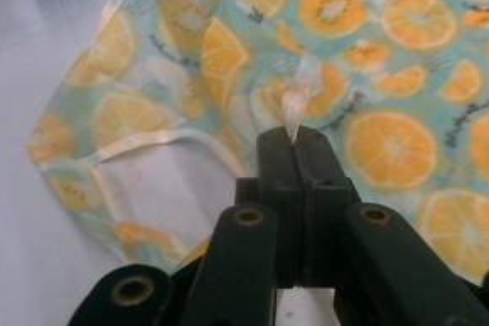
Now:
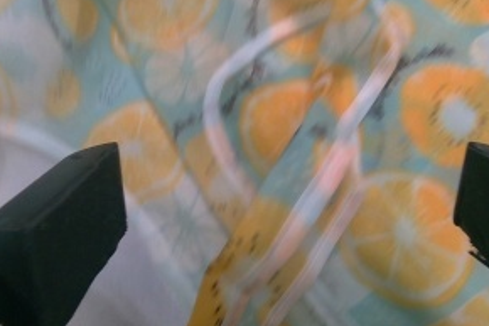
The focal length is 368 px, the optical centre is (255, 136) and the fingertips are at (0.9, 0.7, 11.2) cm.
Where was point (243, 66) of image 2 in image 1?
[345, 94]
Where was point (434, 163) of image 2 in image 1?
out of view
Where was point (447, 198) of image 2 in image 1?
out of view
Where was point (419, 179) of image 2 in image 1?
[481, 197]
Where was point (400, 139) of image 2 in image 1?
[467, 164]
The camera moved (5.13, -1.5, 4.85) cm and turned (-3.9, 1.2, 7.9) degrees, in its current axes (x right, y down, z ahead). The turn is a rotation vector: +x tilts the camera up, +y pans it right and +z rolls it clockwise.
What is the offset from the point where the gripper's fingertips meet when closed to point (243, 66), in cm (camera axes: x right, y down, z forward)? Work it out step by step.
In image 1: (345, 94)
Lens distortion: small
Corrected for the turn = (345, 94) rotated by (3.9, -1.2, -7.9) degrees = (329, 57)
Disparity in x = 329 - 243 = 86 px
Pixels from centre = 329 - 255 = 74 px
Depth = (focal length · move right - pixels from centre · move ahead) / disparity = (368 · 5.13 - 74 · 4.85) / 86 = (1887.84 - 358.9) / 86 = 1528.94 / 86 = 17.8 cm
Right of the camera = (x - centre x) · depth / focal length = (243 - 255) · 17.8 / 368 = -0.6 cm
Down from the camera = (y - centre y) · depth / focal length = (66 - 136) · 17.8 / 368 = -3.4 cm
Offset = (right, down, depth) - fingertips = (-0.6, -3.4, 17.8) - (0.9, 0.7, 11.2) = (-1.5, -4.1, 6.6) cm
Would closing now pinch that exact spot? no
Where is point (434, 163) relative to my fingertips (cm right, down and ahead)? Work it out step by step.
In image 1: out of view, so can't triangulate
Depth ≈ 14.7 cm
Right of the camera = (x - centre x) · depth / focal length = (434 - 255) · 14.7 / 368 = 7.2 cm
Down from the camera = (y - centre y) · depth / focal length = (163 - 136) · 14.7 / 368 = 1.1 cm
Offset = (right, down, depth) - fingertips = (7.2, 1.1, 14.7) - (0.9, 0.7, 11.2) = (6.3, 0.4, 3.5) cm
Would closing now pinch that exact spot? no
